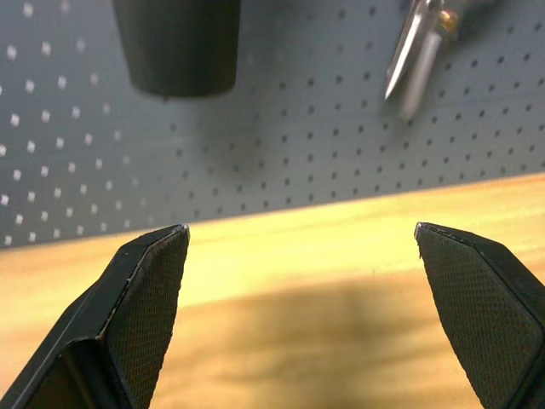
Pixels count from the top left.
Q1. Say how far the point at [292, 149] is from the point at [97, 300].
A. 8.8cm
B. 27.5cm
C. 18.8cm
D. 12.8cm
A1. B

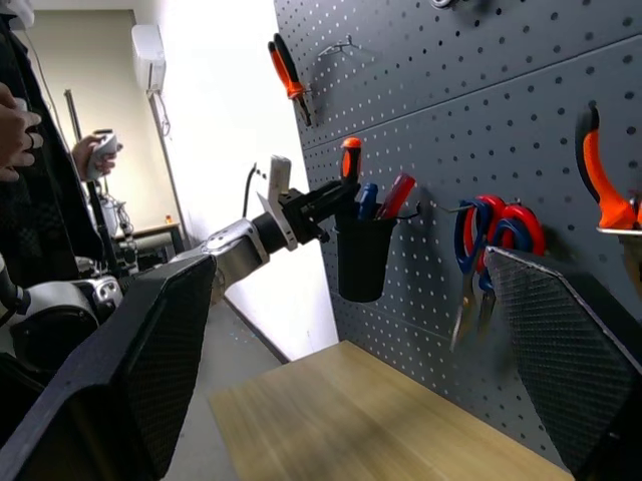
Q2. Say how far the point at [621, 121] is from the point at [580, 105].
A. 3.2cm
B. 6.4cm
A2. A

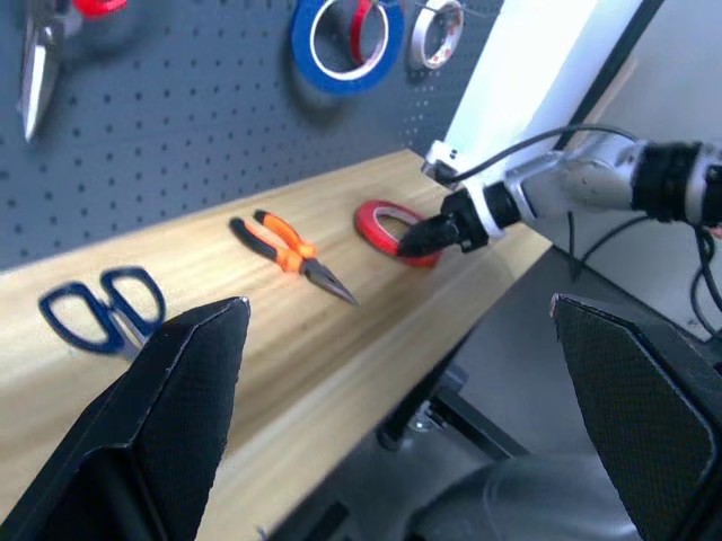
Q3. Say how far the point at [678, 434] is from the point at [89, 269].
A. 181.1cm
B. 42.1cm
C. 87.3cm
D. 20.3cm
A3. B

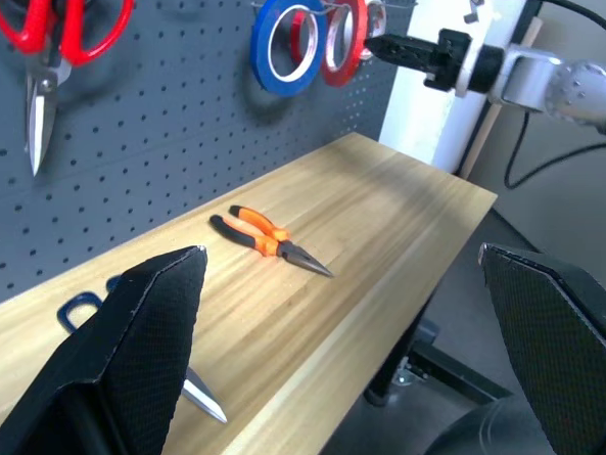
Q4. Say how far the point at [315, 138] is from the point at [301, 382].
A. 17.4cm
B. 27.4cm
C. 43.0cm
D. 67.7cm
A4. C

